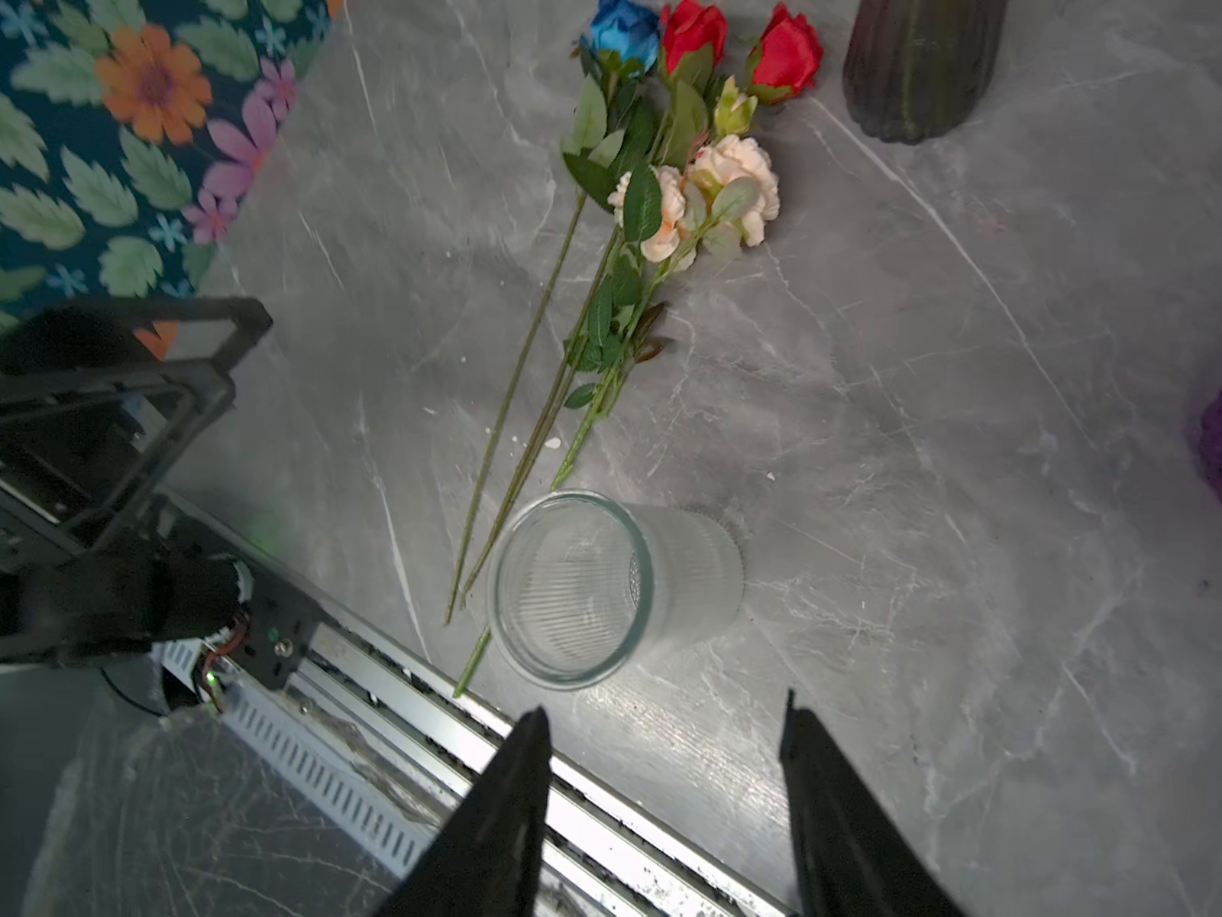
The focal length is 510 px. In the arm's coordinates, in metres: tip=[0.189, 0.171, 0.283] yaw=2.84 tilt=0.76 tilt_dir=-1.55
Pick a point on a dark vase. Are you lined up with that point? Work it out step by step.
Dark vase: at (922, 46)
Spot straight below the gripper: (770, 620)
Offset right in the picture ≈ 0.119 m
Offset up in the picture ≈ 0.335 m
Picture right, in the arm's axes = (cos(yaw), sin(yaw)) = (cos(2.84), sin(2.84)) = (-0.955, 0.297)
Picture up, in the arm's axes = (-sin(yaw), cos(yaw)) = (-0.297, -0.955)
Move = offset right × picture right + offset up × picture up = 0.119 × (-0.955, 0.297) + 0.335 × (-0.297, -0.955) = (-0.213, -0.285) m
Target = tip + move = (0.189, 0.171) + (-0.213, -0.285) = (-0.024, -0.114) m
Length of the move = √((-0.213)² + (-0.285)²) = 0.356 m
Lined up (within 0.02 m)? 0.356 ≥ 0.02, so no
